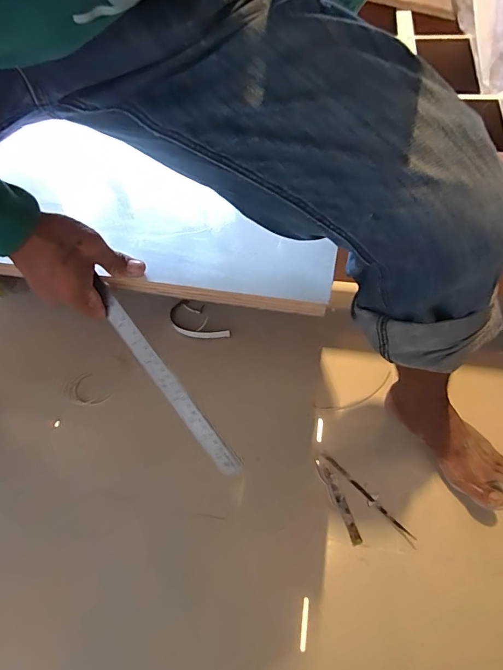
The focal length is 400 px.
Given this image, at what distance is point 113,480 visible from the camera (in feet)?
3.122

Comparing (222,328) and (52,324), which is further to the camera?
(52,324)

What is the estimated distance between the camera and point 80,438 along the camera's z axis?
0.965m

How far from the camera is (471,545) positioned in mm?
569

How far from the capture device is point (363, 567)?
561mm

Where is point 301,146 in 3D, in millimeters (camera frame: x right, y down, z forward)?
(37, -140, 299)

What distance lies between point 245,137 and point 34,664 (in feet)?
2.989

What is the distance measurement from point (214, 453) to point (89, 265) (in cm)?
24.2

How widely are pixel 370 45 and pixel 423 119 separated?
0.065m

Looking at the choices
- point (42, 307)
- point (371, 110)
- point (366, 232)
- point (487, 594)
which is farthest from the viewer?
point (42, 307)

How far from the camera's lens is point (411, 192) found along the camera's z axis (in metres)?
0.285

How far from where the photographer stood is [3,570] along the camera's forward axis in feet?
2.479

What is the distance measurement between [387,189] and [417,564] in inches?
20.31

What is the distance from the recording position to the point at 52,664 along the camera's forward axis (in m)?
0.719

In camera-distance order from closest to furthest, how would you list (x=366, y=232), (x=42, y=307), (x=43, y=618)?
1. (x=366, y=232)
2. (x=43, y=618)
3. (x=42, y=307)

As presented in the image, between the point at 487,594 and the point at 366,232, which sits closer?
the point at 366,232

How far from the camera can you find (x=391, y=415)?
689 mm

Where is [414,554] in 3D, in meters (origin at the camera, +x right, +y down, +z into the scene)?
(0.227, 0.306, 0.562)

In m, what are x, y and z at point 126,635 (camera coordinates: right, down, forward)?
(-0.241, 0.579, 0.778)

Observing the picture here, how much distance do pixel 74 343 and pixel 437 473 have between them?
87.4 centimetres

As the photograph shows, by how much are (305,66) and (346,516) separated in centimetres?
57.0

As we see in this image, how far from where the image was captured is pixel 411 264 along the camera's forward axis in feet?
1.081

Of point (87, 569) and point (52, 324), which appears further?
point (52, 324)
